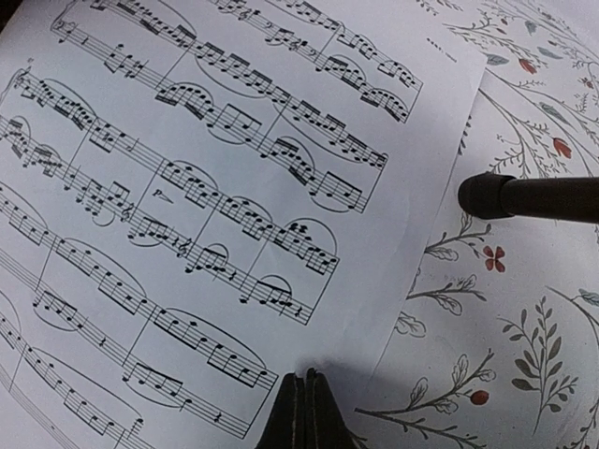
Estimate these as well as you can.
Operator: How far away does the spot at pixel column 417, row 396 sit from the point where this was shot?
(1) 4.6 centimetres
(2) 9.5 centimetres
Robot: 2
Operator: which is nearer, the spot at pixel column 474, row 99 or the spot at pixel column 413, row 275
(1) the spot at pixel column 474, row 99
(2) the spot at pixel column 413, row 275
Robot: 2
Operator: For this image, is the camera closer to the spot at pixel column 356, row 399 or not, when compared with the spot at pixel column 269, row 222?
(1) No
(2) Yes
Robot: 2
